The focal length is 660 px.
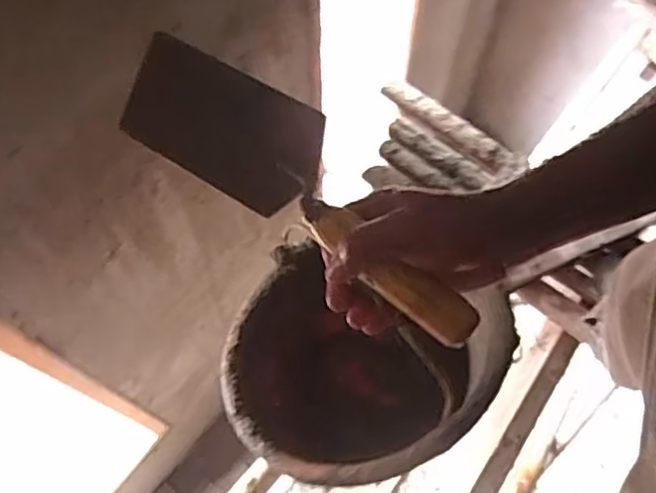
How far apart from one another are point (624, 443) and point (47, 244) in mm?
2232

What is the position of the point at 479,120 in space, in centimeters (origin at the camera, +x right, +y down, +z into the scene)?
(57.2, -47.5, 248.9)

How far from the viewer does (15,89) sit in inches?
31.04

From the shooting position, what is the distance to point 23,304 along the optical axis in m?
1.099

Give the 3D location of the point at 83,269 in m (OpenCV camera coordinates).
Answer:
(-0.436, 0.042, 1.177)

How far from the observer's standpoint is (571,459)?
96.27 inches

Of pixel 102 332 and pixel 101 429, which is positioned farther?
pixel 101 429

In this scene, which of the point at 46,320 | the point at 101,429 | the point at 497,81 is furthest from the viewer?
the point at 497,81

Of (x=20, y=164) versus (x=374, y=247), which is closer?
(x=374, y=247)

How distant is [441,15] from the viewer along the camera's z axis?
6.837ft

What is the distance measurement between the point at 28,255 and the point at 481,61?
1.793 meters

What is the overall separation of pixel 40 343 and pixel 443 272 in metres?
1.001

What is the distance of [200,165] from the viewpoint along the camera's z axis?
18.59 inches

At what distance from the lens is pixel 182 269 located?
60.44 inches

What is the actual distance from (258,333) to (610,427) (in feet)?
7.002

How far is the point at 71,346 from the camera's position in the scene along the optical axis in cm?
130.9

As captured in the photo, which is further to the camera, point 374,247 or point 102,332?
point 102,332

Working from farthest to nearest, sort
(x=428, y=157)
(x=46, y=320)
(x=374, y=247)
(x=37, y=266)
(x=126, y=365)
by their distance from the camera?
(x=126, y=365)
(x=428, y=157)
(x=46, y=320)
(x=37, y=266)
(x=374, y=247)

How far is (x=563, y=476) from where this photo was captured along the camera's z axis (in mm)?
2420

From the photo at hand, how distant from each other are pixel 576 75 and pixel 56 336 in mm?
1909

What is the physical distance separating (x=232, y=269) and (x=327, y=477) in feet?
3.959

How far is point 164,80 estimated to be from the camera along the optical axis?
43.3cm

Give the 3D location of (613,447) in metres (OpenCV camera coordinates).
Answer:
(1.074, 0.756, 2.477)
